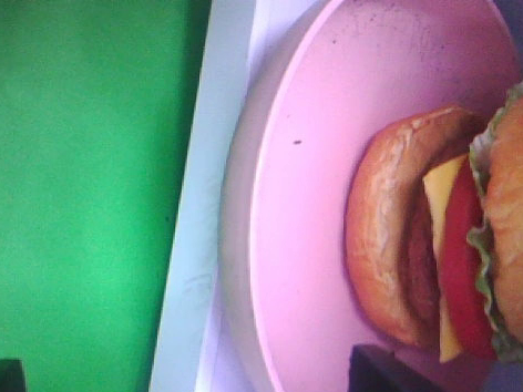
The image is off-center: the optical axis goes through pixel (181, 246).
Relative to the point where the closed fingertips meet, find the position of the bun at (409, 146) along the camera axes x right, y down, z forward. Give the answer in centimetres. (8.9, -7.0, 9.8)
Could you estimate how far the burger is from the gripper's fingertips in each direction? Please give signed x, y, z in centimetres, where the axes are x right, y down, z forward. (9.3, -4.2, 8.0)
